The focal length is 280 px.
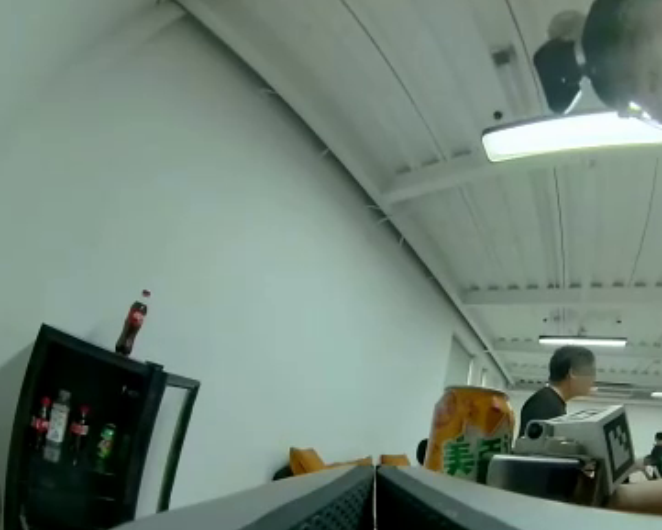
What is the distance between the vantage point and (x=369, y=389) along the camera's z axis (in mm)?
2050

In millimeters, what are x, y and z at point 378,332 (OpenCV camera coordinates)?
(396, 561, 2238)

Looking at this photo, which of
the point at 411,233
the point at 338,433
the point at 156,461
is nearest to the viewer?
the point at 156,461

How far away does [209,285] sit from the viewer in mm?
1355

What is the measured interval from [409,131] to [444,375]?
9.027 feet

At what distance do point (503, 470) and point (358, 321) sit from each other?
6.527ft

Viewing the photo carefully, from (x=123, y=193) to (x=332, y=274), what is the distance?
1.312 meters

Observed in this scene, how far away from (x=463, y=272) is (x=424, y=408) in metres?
1.622

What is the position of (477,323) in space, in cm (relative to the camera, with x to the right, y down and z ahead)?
(214.5, 79.3, 364.0)

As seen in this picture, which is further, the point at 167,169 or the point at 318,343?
the point at 318,343

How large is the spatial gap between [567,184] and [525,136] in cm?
84.1

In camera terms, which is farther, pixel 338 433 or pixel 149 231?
pixel 338 433

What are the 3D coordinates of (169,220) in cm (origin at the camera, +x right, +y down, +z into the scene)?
(-75.8, -23.1, 127.1)

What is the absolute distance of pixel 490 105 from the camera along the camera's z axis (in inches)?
58.22

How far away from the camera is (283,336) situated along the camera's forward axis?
159.6 centimetres

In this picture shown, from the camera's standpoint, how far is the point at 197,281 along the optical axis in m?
1.315

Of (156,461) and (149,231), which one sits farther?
(149,231)

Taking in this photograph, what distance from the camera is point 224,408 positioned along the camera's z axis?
126.2 centimetres

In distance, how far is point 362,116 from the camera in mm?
1897

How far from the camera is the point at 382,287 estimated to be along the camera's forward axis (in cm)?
235.9

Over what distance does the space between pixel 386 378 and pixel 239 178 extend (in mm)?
1883

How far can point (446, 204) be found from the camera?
229.2cm

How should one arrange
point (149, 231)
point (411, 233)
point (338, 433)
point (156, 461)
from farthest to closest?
1. point (411, 233)
2. point (338, 433)
3. point (149, 231)
4. point (156, 461)
